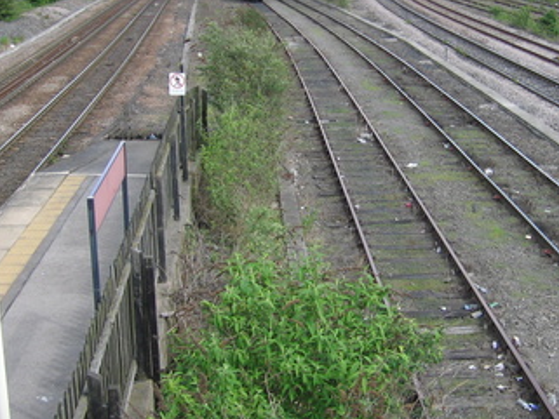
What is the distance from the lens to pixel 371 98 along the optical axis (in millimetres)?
21611

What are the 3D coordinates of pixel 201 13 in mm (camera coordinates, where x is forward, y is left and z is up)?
(43357, 3940, 9951)

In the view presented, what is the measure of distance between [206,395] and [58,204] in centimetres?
736

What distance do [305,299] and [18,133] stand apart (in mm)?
13329

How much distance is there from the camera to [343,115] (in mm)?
19593

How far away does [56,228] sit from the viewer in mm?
10913

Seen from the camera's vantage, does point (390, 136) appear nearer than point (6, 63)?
Yes

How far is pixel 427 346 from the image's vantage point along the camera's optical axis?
6.31 meters

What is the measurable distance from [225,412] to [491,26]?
34703 millimetres

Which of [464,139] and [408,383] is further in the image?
[464,139]

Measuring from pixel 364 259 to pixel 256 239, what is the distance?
2255 millimetres

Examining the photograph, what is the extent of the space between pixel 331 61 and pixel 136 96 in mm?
7357

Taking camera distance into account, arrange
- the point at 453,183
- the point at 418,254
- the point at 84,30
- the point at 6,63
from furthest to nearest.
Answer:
1. the point at 84,30
2. the point at 6,63
3. the point at 453,183
4. the point at 418,254

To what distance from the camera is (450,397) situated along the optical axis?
796cm

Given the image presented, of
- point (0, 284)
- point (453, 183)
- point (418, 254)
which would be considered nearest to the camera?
point (0, 284)

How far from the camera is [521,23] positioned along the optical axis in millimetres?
36512

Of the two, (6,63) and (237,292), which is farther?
(6,63)

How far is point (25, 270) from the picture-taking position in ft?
31.3

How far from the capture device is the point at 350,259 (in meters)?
11.2

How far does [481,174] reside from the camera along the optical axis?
14653 millimetres

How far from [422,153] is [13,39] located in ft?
76.9

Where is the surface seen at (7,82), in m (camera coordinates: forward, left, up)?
(24.48, 7.59, 3.58)

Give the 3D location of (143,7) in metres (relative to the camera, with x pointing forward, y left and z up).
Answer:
(48.43, 7.61, 11.37)
